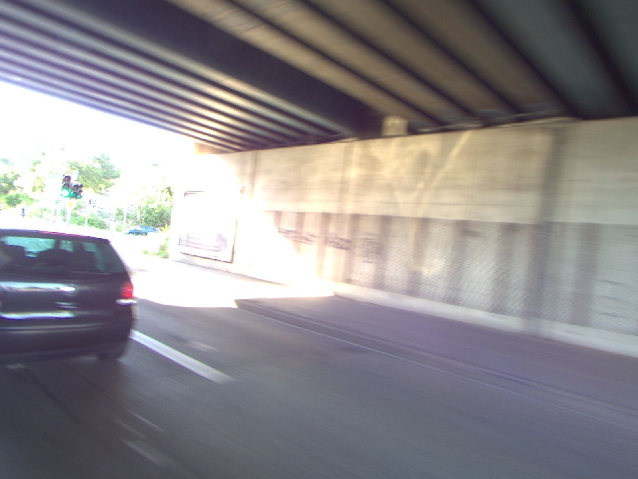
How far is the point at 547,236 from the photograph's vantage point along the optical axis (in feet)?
28.2

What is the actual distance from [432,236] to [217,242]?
8.81 meters

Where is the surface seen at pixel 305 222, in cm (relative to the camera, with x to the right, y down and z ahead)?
(-44, -52, 1294)

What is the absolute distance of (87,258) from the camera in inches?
143

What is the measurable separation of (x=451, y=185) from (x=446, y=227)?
1.03 m

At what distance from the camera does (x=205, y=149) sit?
1808cm

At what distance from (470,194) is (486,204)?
18.0 inches

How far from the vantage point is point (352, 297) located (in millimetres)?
11571

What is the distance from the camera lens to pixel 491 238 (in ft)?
30.7

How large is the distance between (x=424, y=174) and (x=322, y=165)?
349 cm

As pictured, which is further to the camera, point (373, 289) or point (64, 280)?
point (373, 289)

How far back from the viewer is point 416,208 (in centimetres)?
1060

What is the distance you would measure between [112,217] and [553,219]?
207 ft

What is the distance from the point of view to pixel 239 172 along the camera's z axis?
50.3ft

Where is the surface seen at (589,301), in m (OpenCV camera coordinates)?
(5.45, 1.21, 8.12)

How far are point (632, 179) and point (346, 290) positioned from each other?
7.00m

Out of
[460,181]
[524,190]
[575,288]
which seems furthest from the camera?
[460,181]

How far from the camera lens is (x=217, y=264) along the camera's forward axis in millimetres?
15696

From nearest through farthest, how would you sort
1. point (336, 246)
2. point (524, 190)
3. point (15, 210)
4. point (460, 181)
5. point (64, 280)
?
point (64, 280) < point (524, 190) < point (460, 181) < point (336, 246) < point (15, 210)

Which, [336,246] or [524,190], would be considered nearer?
[524,190]

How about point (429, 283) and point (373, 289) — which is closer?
point (429, 283)

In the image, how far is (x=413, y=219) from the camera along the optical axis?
34.9 feet

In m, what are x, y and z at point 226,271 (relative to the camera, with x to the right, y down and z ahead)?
(-3.63, 1.20, 15.28)
